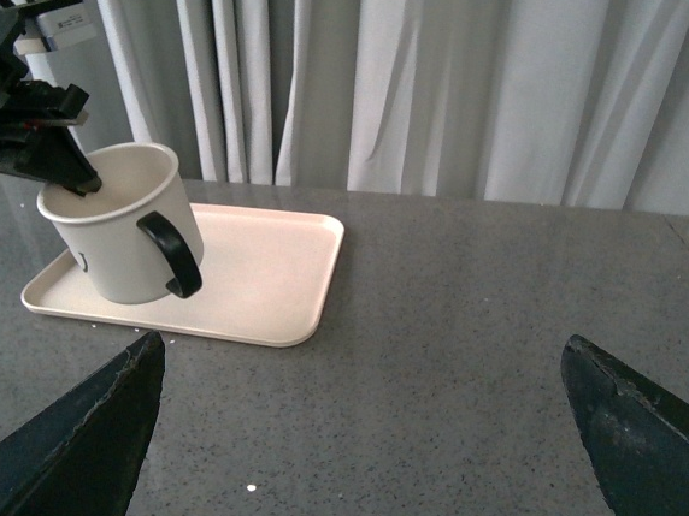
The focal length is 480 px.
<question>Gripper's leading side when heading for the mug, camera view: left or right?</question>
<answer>left</answer>
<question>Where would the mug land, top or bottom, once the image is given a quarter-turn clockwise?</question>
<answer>top</answer>
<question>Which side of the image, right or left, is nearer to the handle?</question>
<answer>left</answer>
